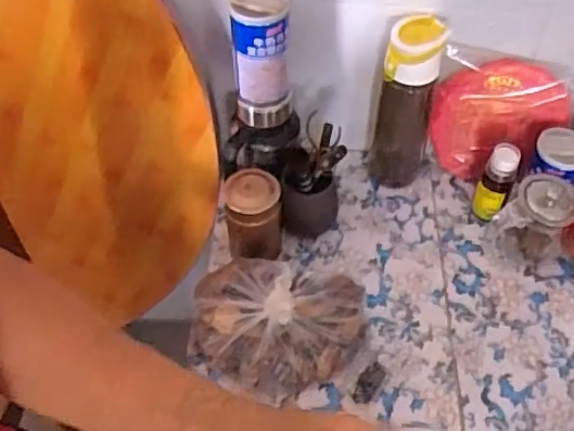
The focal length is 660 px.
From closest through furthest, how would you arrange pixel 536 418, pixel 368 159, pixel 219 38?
pixel 536 418 → pixel 219 38 → pixel 368 159

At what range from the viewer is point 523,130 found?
2.796 feet

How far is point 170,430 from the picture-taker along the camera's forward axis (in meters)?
0.364

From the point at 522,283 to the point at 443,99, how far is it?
0.255 meters

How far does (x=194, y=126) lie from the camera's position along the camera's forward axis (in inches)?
33.65

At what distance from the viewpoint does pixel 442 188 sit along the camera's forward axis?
0.919 meters

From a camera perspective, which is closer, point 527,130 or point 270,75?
point 270,75

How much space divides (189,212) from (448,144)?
384 mm

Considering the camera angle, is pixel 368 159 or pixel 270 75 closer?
pixel 270 75

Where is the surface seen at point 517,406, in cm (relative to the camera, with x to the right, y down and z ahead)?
(25.5, 21.0, 72.9)

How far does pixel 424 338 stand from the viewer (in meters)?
0.780

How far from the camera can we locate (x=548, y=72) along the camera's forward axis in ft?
2.655

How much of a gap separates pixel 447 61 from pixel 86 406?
623 millimetres

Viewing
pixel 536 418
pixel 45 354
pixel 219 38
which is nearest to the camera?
pixel 45 354

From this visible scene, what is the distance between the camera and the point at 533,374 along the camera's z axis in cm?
75.0

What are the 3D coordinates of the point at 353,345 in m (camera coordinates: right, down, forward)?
(0.074, 0.143, 0.739)

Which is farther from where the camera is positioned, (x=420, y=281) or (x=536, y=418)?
(x=420, y=281)

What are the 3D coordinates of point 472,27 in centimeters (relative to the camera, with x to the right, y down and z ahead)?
(23.2, -23.5, 79.4)

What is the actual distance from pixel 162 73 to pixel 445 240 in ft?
1.379

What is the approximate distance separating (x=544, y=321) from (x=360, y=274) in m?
0.231

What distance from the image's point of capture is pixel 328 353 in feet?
2.418

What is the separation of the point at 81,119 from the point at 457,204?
1.671 feet

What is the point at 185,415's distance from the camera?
359 mm
